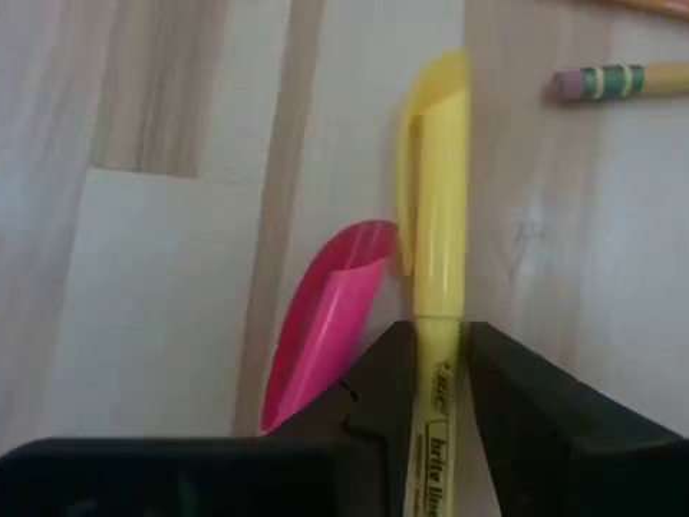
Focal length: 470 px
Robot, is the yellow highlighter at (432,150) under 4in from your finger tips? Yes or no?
Yes

